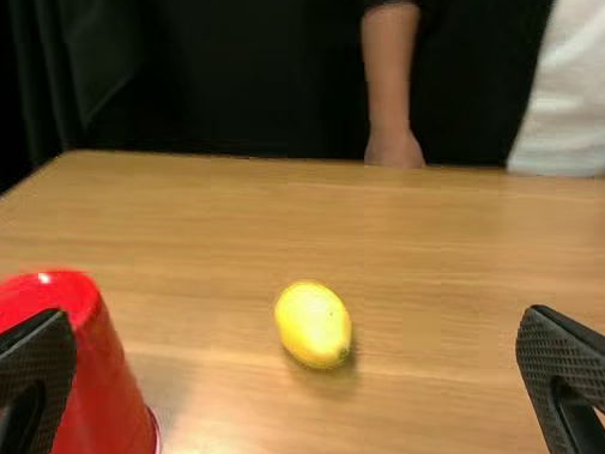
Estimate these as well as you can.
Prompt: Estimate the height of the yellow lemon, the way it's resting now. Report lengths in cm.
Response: 4.6

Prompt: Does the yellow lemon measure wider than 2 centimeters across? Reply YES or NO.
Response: YES

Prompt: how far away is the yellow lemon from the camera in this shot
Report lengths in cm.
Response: 31.3

